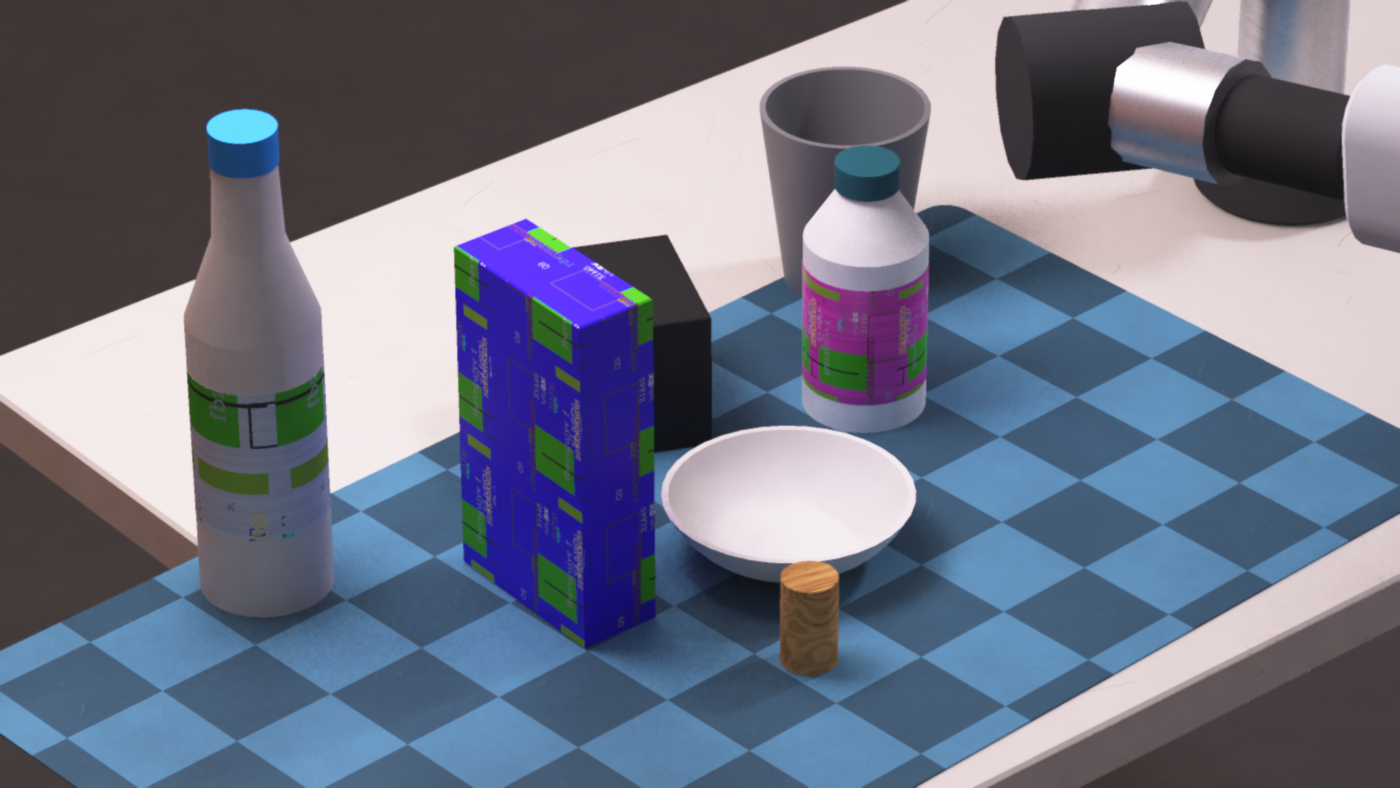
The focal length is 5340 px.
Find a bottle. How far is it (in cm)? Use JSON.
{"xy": [256, 390], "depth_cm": 230.3}
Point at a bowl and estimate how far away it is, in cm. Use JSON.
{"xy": [788, 499], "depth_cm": 243.6}
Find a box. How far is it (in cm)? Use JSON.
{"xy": [556, 431], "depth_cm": 229.9}
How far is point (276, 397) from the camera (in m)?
2.307
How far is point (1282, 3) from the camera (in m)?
2.615
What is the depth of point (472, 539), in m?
2.388
